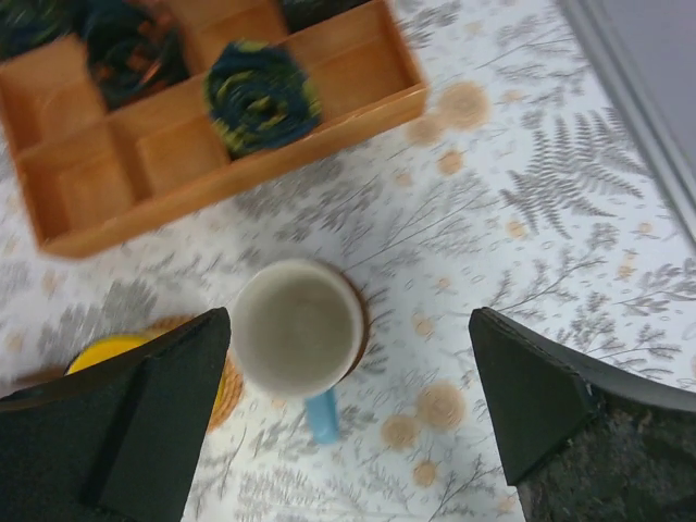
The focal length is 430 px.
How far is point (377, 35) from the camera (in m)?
0.390
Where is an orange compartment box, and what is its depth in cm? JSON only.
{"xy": [107, 176], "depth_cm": 39.6}
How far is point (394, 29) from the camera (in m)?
0.346
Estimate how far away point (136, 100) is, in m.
0.348
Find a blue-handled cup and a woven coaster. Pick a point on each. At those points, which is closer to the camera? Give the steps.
Blue-handled cup: pixel (298, 321), depth ~ 29.0 cm
Woven coaster: pixel (231, 386), depth ~ 36.1 cm
Comparison: 29.0 < 36.1
Answer: blue-handled cup
